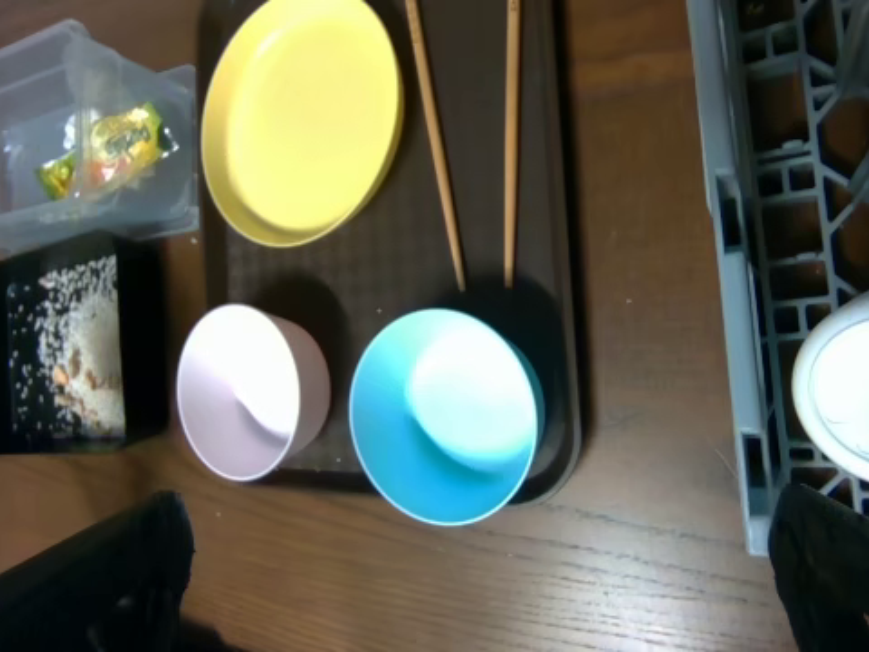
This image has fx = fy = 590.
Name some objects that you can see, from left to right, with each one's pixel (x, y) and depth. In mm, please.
1. yellow candy wrapper: [122, 147], 430 mm
2. white bowl: [254, 386], 445 mm
3. yellow plate: [301, 124], 431 mm
4. dark brown tray: [390, 261], 396 mm
5. wooden chopstick: [426, 89], 379 mm
6. blue cup: [446, 413], 372 mm

